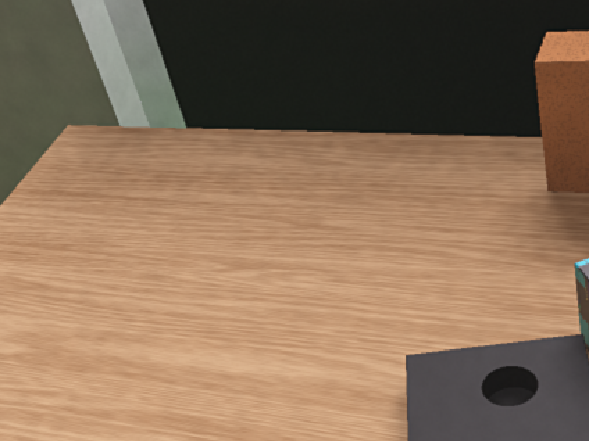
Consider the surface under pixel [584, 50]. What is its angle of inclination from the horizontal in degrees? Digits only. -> 0
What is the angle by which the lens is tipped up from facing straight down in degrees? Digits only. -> 54
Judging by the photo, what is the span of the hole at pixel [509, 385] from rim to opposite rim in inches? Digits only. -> 1.4
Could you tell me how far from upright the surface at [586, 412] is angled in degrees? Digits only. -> 90
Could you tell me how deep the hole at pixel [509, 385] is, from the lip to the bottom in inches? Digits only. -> 0.8
